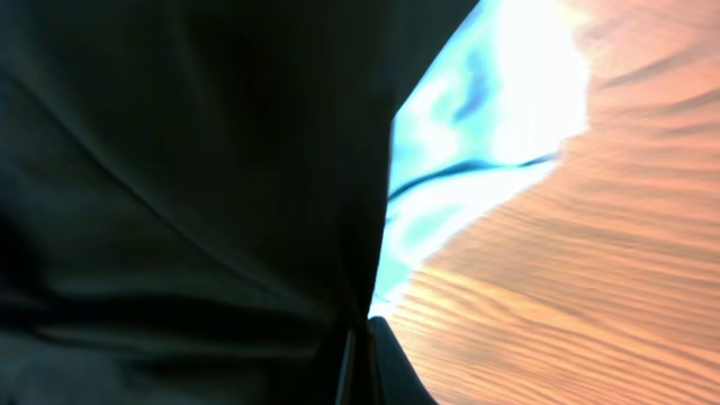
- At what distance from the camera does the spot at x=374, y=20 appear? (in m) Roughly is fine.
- 0.13 m.
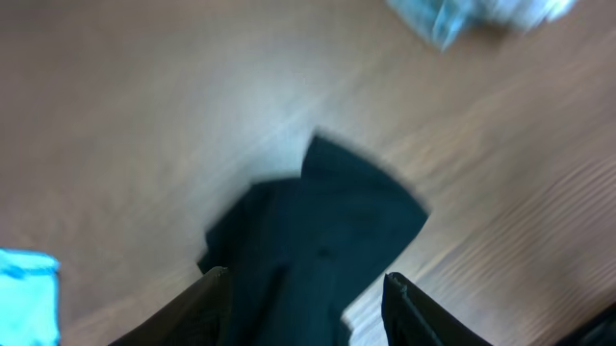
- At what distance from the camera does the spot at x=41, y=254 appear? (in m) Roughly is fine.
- 0.39 m.
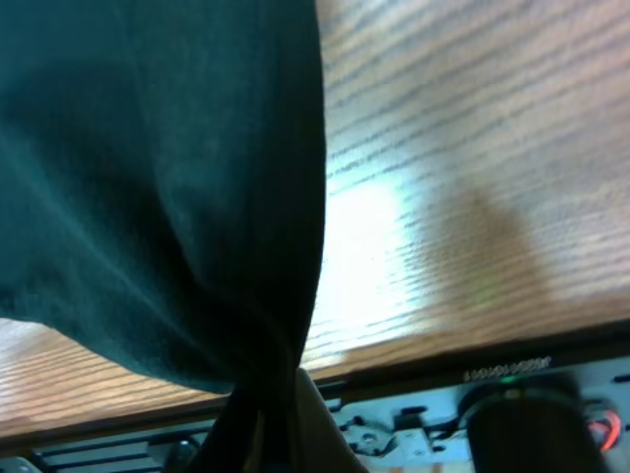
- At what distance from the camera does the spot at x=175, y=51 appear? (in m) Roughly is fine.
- 0.19 m.
